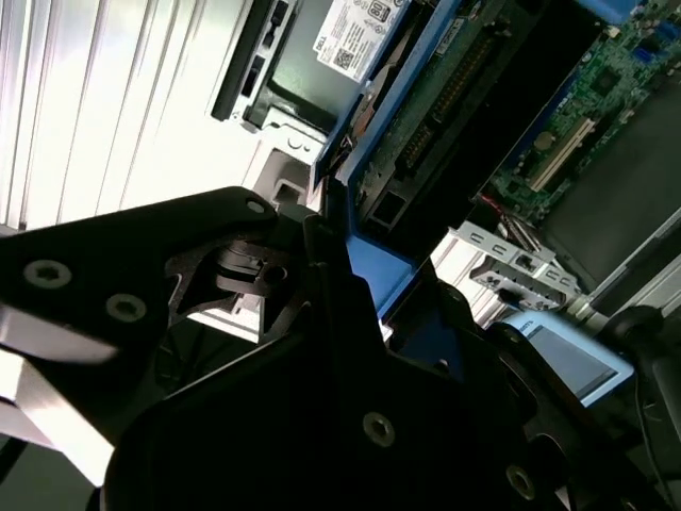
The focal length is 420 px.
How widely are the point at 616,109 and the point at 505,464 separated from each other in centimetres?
46.5

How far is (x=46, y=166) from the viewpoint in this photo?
0.471 m

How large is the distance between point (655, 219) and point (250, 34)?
0.331 meters

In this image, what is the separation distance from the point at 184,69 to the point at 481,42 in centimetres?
38.5

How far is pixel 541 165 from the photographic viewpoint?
0.447 m

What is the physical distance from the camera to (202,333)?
5.155 ft

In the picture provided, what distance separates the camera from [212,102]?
0.897 feet

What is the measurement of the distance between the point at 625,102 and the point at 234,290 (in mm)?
467

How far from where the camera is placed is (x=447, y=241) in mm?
522

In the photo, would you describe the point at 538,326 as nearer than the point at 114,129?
No

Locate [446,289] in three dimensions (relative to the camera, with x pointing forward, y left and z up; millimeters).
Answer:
(129, -33, -11)

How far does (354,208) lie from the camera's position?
0.144m

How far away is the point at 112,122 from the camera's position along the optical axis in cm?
44.6

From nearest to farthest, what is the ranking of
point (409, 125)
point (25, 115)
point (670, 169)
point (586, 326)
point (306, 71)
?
1. point (409, 125)
2. point (306, 71)
3. point (670, 169)
4. point (25, 115)
5. point (586, 326)

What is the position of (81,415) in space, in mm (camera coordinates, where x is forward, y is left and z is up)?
(61, 38, -24)

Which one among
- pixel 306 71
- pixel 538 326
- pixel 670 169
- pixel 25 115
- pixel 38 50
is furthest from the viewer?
pixel 538 326

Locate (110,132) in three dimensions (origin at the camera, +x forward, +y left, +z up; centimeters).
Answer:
(45.2, 24.8, 13.1)

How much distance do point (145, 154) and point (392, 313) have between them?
1.382 ft

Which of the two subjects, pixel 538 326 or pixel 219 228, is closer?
pixel 219 228

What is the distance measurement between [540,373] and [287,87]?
235 mm

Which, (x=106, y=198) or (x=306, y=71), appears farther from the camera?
(x=106, y=198)

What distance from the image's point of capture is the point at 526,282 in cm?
39.1

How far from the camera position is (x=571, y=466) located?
93 mm
